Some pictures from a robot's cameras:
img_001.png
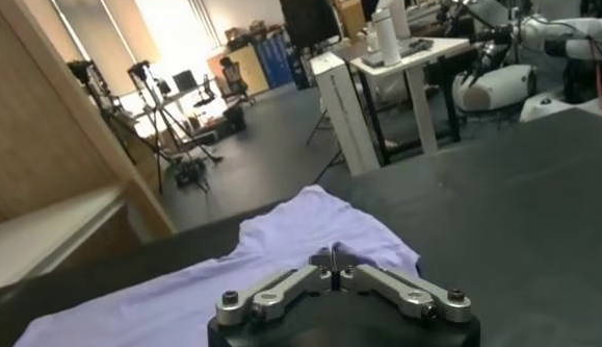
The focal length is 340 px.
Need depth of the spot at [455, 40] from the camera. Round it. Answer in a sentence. The depth at the spot at [455, 40] is 4 feet.
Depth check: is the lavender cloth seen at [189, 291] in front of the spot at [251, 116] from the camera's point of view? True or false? True
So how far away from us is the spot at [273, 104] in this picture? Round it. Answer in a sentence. The estimated depth of the spot at [273, 104] from the camera is 20 feet.
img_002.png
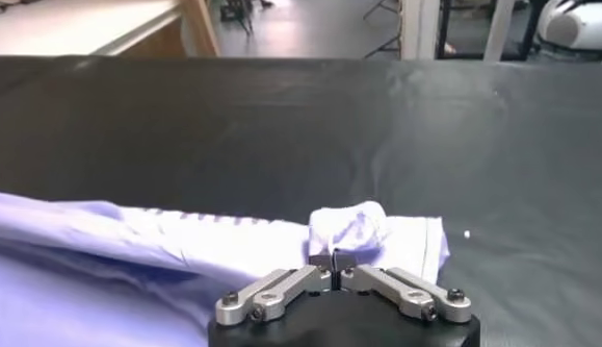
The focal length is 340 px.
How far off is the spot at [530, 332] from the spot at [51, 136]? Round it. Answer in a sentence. The spot at [51, 136] and the spot at [530, 332] sit about 2 feet from each other.
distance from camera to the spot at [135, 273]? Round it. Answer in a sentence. The distance between the lens and the spot at [135, 273] is 1 foot.
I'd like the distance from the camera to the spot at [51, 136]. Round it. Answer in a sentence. The camera sees the spot at [51, 136] at a depth of 2 feet.
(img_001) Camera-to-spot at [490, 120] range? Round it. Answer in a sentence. Measured from the camera, the spot at [490, 120] is 8 feet away.
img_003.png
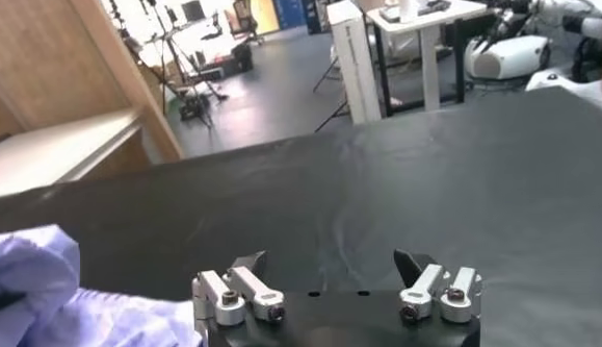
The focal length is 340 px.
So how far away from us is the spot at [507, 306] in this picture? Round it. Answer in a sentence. The spot at [507, 306] sits 1 foot from the camera.
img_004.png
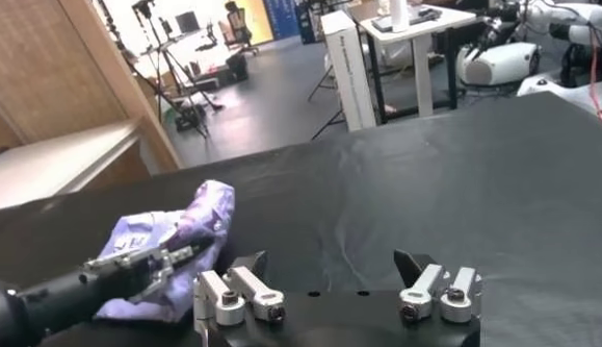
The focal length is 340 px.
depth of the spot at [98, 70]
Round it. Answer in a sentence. The image puts the spot at [98, 70] at a depth of 5 feet.
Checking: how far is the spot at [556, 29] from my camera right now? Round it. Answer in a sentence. The distance between the lens and the spot at [556, 29] is 5 feet.
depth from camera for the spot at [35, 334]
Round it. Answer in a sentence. The depth at the spot at [35, 334] is 1 foot.
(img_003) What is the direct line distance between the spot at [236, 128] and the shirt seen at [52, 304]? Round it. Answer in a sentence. The distance separating the spot at [236, 128] and the shirt seen at [52, 304] is roughly 10 feet.
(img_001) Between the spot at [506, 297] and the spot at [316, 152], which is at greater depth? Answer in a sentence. Of the spot at [506, 297] and the spot at [316, 152], the one sitting further away is the spot at [316, 152].
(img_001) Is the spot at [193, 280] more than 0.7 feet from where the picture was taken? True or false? True
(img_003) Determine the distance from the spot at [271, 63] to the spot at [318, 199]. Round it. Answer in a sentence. As the crow flies, the spot at [271, 63] to the spot at [318, 199] is 16 feet.
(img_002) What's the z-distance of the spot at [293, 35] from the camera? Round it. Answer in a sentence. The spot at [293, 35] has a depth from the camera of 10 feet.
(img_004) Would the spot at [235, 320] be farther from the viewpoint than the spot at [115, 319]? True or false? False
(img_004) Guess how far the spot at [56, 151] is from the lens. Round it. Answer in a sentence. In camera coordinates, the spot at [56, 151] has a depth of 4 feet.
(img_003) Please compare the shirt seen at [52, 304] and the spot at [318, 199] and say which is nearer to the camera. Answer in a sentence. Of the shirt seen at [52, 304] and the spot at [318, 199], nearest the camera position is the shirt seen at [52, 304].
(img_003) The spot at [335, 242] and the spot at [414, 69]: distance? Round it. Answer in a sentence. The actual distance between the spot at [335, 242] and the spot at [414, 69] is close to 11 feet.
